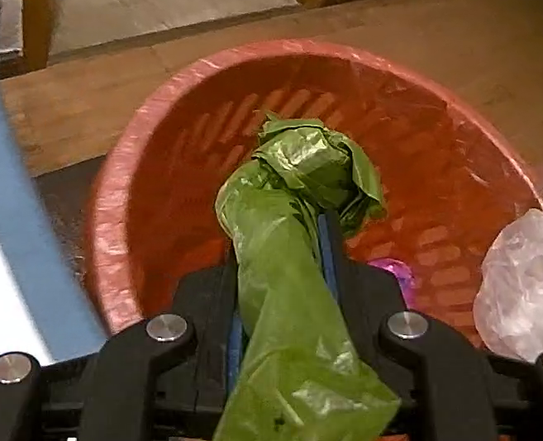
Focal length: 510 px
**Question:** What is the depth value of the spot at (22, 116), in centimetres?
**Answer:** 108.8 cm

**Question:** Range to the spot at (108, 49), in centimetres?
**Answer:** 127.8 cm

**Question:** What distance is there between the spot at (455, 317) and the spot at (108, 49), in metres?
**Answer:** 1.204 m

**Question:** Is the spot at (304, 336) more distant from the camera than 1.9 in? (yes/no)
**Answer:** yes

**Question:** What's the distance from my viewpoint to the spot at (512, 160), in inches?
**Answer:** 12.5 in

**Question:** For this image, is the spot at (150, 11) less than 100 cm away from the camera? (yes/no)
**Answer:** no

